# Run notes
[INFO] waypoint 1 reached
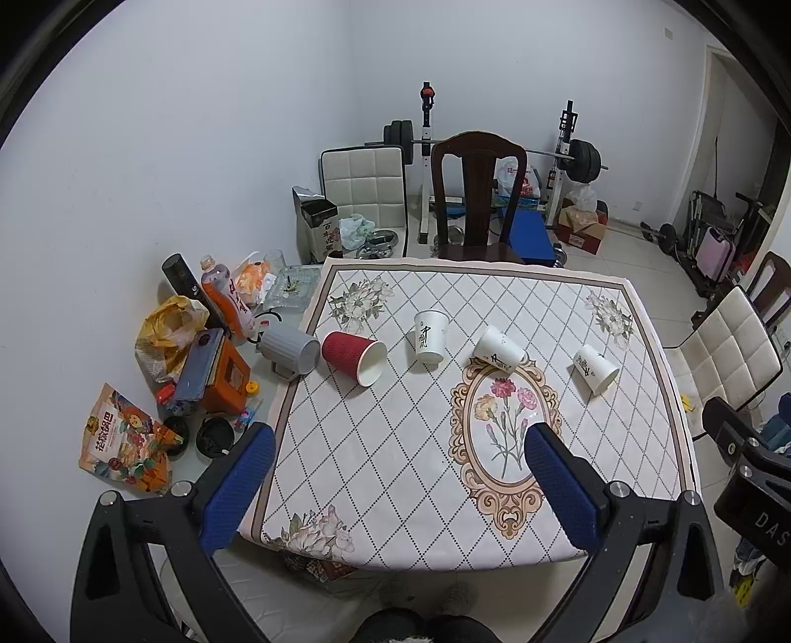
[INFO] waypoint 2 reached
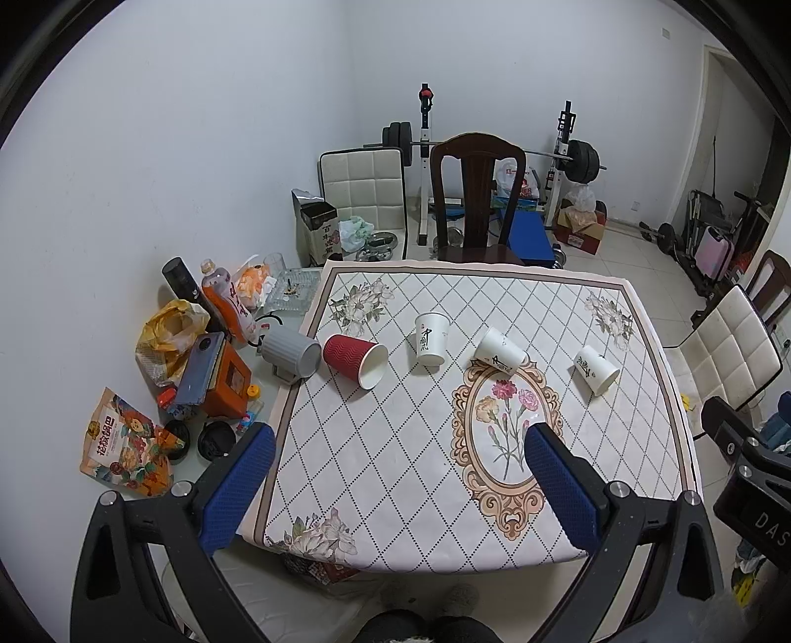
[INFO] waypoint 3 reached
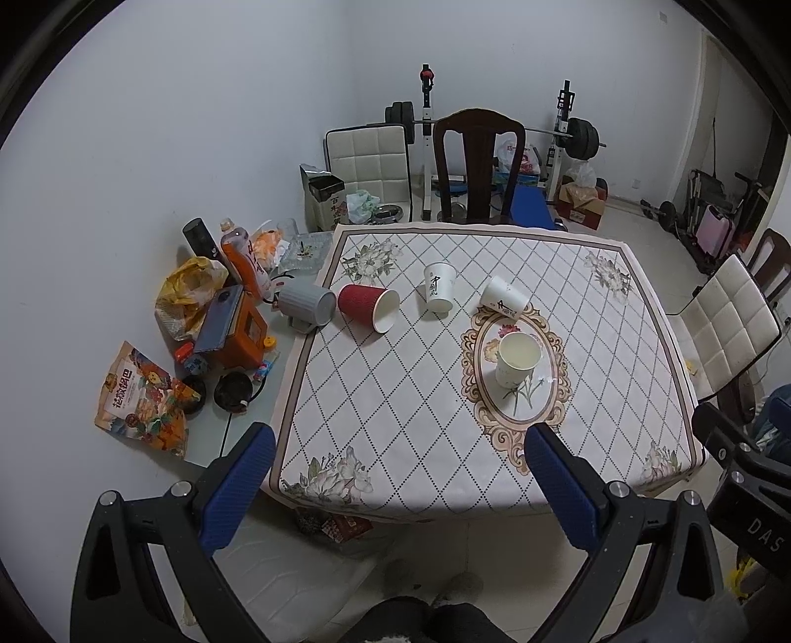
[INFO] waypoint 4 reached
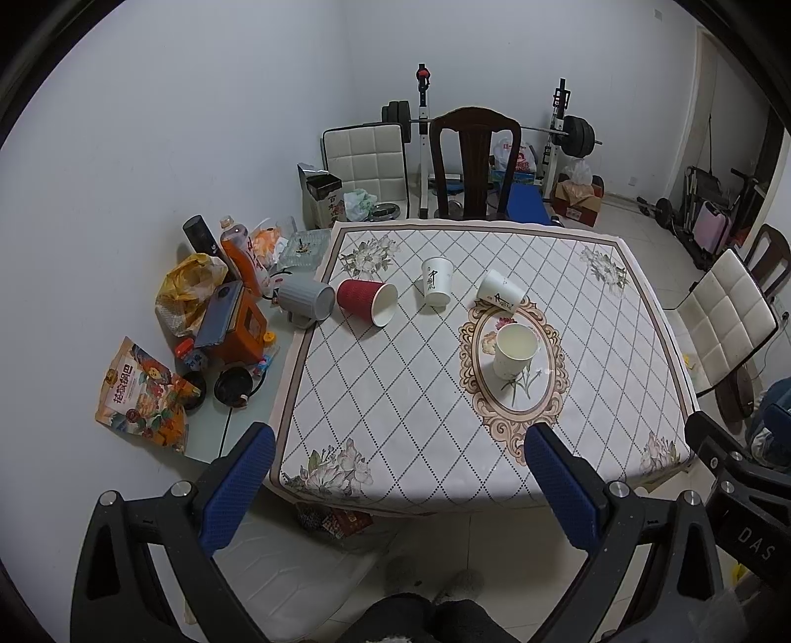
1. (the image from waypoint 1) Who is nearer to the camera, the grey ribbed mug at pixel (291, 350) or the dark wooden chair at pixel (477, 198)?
grey ribbed mug
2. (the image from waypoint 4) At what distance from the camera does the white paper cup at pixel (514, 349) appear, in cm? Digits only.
46.2
